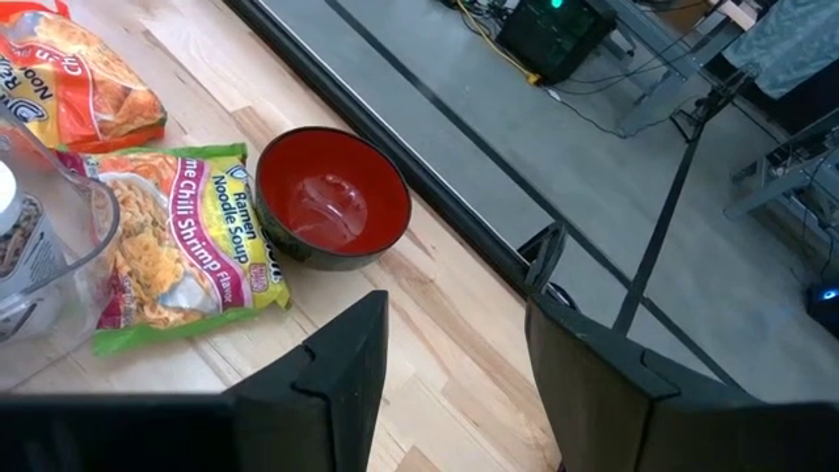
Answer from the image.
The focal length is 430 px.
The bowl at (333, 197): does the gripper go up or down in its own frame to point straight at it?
Down.
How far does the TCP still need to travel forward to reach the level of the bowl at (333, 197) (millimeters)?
232 millimeters.
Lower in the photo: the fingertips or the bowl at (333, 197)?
The fingertips.
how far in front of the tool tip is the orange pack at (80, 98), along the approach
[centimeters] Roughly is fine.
21 centimeters.
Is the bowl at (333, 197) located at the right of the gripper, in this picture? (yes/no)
No.
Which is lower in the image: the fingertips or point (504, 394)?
Point (504, 394).
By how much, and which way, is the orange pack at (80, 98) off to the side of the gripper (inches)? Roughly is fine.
Left 10 inches.
